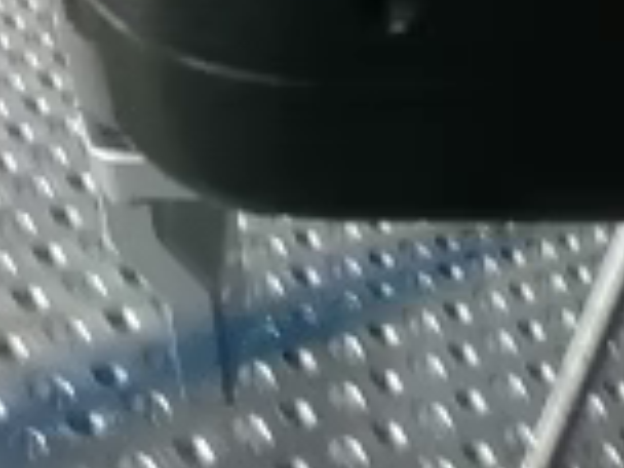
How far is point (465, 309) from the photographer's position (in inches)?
12.52

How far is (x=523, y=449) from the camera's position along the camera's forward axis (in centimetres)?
26.7

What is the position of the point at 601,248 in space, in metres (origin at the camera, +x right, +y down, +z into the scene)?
(0.088, 0.004, 0.374)

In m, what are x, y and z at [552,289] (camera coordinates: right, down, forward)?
(0.066, 0.015, 0.342)

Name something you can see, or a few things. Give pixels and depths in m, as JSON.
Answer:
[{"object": "thin post", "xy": [568, 367], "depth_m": 0.238}]

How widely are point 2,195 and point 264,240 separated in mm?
66

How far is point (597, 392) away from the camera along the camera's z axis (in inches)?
11.72

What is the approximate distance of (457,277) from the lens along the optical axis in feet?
1.099

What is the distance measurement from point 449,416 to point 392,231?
0.280 ft

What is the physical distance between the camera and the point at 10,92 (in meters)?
0.361

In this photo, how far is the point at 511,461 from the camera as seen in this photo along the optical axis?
262 millimetres

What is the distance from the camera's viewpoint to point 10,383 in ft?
0.797

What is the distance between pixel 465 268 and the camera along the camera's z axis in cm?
33.9

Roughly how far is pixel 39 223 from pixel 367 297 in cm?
8.1
